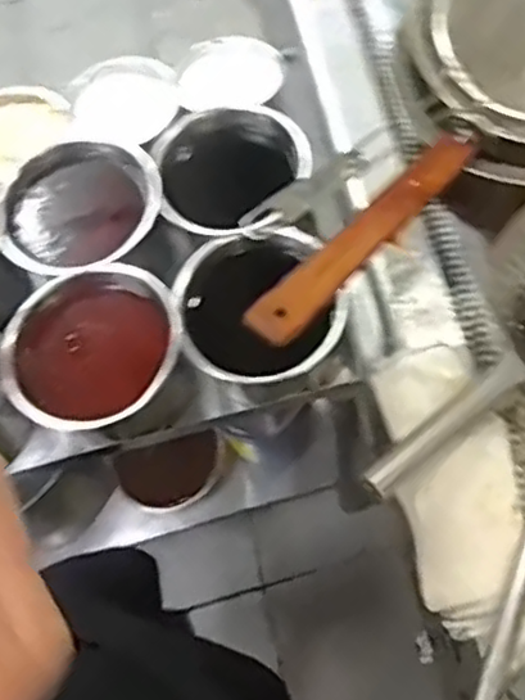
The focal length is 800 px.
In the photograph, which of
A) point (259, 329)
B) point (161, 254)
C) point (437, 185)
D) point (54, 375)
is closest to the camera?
point (259, 329)

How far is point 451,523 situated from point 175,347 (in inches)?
11.97

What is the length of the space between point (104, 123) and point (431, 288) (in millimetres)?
402

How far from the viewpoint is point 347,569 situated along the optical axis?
5.236 feet

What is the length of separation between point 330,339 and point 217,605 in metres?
1.010

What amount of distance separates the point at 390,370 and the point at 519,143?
10.29 inches

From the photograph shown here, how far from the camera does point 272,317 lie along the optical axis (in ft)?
2.081

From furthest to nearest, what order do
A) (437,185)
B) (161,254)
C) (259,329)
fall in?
(161,254), (437,185), (259,329)

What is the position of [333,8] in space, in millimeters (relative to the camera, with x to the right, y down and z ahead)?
(91, -448, 1006)

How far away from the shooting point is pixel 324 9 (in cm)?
100.5

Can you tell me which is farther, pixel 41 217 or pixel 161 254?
pixel 161 254

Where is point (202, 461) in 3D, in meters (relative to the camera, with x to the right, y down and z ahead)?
(-0.088, 0.164, 1.270)

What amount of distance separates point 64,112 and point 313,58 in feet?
1.013

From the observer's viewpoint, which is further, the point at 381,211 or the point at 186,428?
the point at 186,428

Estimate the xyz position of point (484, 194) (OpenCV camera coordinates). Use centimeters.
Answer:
(27.6, -19.3, 96.5)

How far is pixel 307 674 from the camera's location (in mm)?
1567

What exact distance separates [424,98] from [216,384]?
0.356 meters

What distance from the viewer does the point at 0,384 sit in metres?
0.762

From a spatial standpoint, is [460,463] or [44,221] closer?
[460,463]

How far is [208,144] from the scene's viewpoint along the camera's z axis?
3.630 feet

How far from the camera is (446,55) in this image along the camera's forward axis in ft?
2.594

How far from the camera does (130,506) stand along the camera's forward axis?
1384mm

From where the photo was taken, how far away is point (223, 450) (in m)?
1.329
